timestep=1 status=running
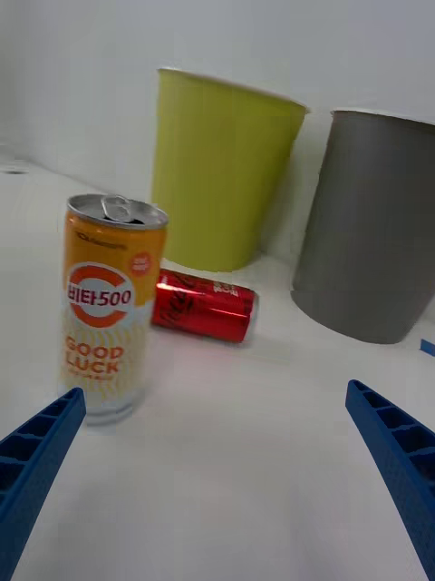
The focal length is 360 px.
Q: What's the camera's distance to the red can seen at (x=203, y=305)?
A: 31.4 centimetres
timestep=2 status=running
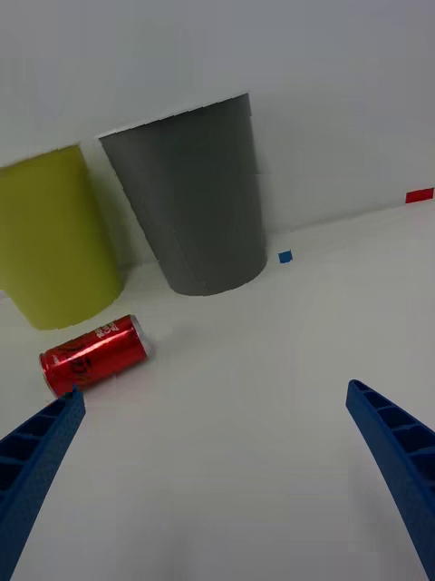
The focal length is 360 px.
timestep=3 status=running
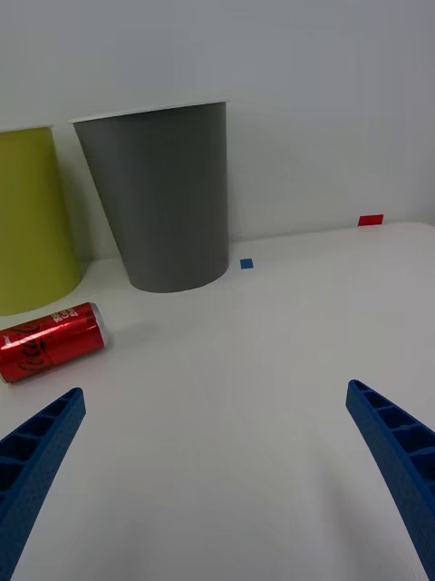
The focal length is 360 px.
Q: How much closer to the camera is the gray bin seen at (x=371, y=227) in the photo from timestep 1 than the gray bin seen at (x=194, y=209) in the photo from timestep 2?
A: 6.4 centimetres
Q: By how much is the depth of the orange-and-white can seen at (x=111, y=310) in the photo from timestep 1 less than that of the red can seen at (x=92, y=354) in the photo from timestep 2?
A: 17.2 centimetres
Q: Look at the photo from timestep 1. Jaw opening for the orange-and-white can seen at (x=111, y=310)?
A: 4.7 centimetres
